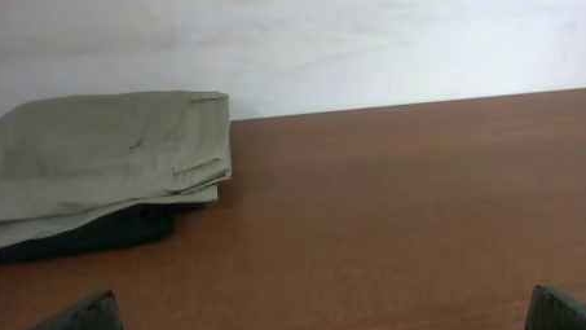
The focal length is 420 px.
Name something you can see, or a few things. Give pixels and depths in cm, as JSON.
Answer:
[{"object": "black garment", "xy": [82, 236], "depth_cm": 40.4}, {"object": "shorts", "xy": [95, 167], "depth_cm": 43.5}]

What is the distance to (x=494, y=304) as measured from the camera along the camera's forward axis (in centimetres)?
29.6

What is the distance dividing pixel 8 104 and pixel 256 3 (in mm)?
385

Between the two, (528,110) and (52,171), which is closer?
(52,171)

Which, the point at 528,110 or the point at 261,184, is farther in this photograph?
the point at 528,110

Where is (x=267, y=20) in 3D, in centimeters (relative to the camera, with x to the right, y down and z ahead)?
(-3.3, -19.4, 56.6)

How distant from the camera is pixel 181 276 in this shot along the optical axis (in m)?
0.36

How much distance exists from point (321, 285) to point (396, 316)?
6.4cm

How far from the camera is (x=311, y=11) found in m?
0.56

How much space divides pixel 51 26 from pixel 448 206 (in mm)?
546

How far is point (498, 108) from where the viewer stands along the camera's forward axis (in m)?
0.58

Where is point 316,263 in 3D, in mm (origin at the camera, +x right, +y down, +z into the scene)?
(20, 83, 357)

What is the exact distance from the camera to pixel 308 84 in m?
0.61

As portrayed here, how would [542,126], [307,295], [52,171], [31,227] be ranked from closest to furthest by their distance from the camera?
[307,295] → [31,227] → [52,171] → [542,126]

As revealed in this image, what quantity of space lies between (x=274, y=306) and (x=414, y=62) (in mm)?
419

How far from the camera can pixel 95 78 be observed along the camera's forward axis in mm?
607

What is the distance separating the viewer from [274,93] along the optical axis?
61.7 cm

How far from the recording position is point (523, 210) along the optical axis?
0.38m
